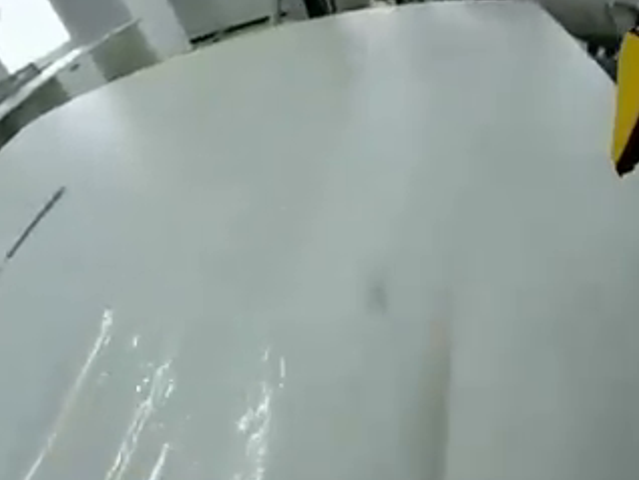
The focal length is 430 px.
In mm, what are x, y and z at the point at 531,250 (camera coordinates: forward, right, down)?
(199, 109, 1)

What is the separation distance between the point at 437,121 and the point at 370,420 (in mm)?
236

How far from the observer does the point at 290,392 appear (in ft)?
0.57

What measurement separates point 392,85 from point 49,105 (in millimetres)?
3178

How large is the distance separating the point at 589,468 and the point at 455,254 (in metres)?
0.12

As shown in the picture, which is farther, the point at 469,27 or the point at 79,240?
the point at 469,27

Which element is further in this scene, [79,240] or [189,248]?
[79,240]

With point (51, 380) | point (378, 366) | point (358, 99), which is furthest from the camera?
point (358, 99)

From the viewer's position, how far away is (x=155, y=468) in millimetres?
157

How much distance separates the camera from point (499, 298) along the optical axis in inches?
7.22

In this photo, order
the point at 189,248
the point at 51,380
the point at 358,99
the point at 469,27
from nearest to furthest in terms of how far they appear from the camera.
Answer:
the point at 51,380 → the point at 189,248 → the point at 358,99 → the point at 469,27

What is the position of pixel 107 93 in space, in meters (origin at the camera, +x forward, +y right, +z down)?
(0.781, -0.423, -0.328)

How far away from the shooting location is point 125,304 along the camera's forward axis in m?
0.25

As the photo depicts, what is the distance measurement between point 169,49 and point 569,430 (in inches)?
186.92

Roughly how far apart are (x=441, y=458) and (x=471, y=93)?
299 millimetres

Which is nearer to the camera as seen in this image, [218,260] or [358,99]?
[218,260]

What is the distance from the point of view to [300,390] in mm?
173

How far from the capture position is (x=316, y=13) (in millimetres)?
859

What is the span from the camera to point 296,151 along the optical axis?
1.076 feet

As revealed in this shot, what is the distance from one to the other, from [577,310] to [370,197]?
0.450 ft

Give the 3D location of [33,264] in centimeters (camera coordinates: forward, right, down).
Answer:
(32.9, -26.1, 1.3)

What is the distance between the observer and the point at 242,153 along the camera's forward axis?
1.150 feet

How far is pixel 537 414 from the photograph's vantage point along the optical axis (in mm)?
139
